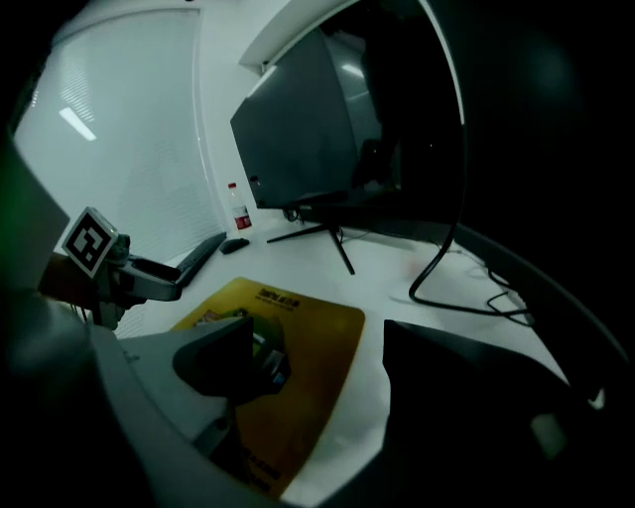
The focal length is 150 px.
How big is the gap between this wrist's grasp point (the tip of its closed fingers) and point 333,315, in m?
0.096

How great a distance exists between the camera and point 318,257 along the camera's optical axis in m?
0.338

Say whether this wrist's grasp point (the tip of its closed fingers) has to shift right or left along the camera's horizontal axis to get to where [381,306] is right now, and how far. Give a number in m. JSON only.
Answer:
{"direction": "right", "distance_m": 0.093}

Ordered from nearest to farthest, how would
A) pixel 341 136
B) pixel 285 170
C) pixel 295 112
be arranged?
1. pixel 341 136
2. pixel 295 112
3. pixel 285 170

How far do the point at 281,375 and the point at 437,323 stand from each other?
0.186 m

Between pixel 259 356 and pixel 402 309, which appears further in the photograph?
pixel 402 309

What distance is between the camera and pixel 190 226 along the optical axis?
0.605 meters

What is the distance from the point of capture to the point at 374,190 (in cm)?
22.1

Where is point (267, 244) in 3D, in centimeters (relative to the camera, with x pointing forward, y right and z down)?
(47.0, -16.3, -1.8)

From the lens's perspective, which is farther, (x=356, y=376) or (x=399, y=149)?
(x=399, y=149)

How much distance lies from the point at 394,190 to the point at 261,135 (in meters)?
0.367

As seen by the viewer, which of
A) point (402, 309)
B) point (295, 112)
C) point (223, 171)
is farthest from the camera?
point (223, 171)

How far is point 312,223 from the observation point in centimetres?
55.7

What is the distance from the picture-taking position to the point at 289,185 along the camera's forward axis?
0.360 m

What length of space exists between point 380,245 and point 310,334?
0.838ft

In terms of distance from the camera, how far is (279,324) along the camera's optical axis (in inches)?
7.44

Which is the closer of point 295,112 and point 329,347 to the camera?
point 329,347

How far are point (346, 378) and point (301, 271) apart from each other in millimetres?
209

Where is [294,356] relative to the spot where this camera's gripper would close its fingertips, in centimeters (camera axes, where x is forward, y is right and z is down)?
(3.9, -1.9, 6.6)

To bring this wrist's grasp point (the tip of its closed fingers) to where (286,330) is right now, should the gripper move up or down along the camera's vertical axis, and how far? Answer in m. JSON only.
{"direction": "down", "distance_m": 0.052}

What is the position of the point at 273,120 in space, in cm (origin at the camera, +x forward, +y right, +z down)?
(27.6, -10.3, -30.0)

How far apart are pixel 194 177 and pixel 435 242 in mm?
962

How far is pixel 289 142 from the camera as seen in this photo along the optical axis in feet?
0.931

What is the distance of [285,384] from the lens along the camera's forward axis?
11.8cm

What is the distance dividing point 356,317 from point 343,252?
15.8 cm

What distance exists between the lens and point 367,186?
224 millimetres

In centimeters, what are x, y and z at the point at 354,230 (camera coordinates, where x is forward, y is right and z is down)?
(43.3, 10.8, -5.7)
